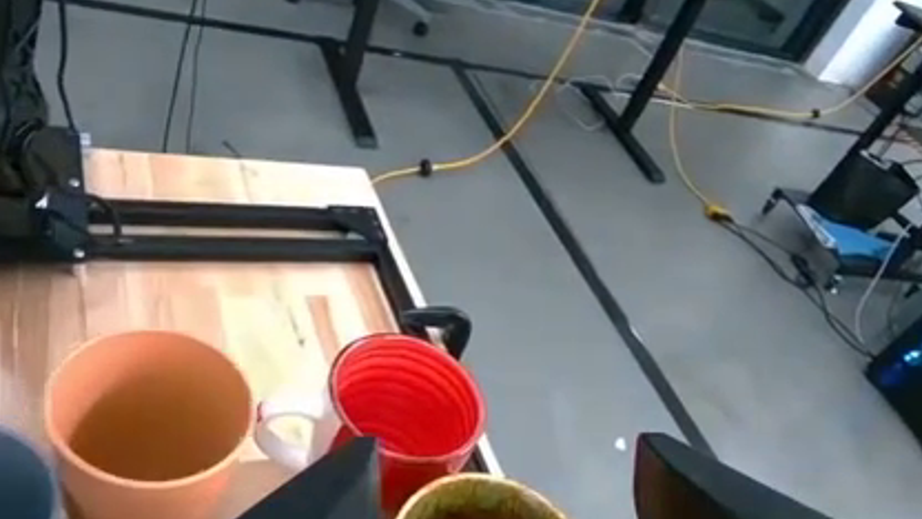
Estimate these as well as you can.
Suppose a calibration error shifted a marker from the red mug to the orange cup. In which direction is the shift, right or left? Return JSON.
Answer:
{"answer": "left"}
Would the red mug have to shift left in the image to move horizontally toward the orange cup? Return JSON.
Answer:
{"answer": "yes"}
